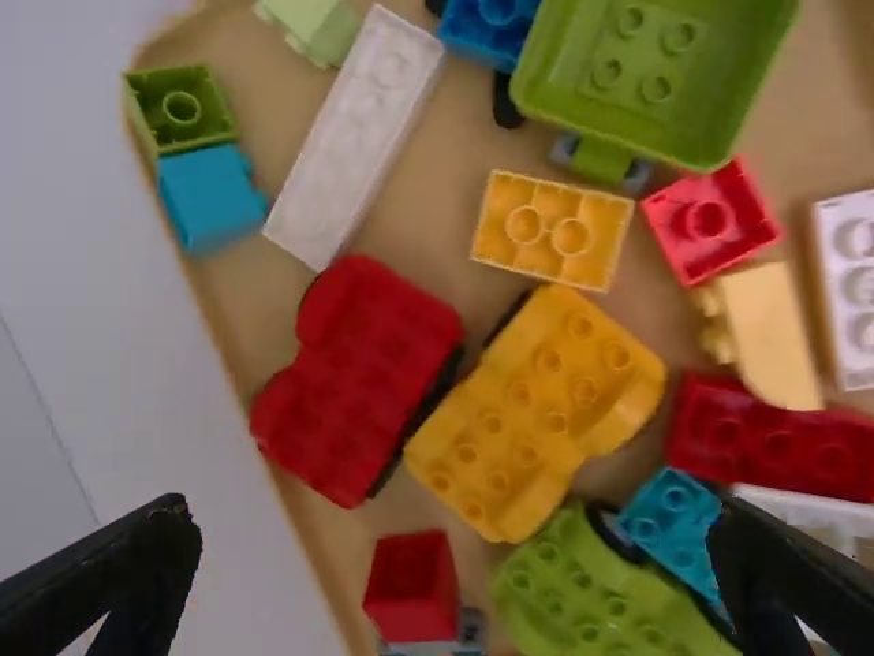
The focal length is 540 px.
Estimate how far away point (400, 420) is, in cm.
20.4
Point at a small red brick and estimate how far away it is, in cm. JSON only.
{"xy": [710, 222], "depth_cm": 17.4}
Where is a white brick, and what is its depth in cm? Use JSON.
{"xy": [357, 138], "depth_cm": 20.1}
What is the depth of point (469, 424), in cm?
19.8
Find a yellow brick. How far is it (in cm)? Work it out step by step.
Location: (552, 230)
Edge pixels: (480, 213), (620, 248)
Size in the image = √((620 − 480)² + (248 − 213)²) = 144 px
True size ≈ 4.9 cm
Depth = focal length × true size / size in the image = 540 × 4.9 / 144 = 18.4 cm
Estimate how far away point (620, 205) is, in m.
0.18
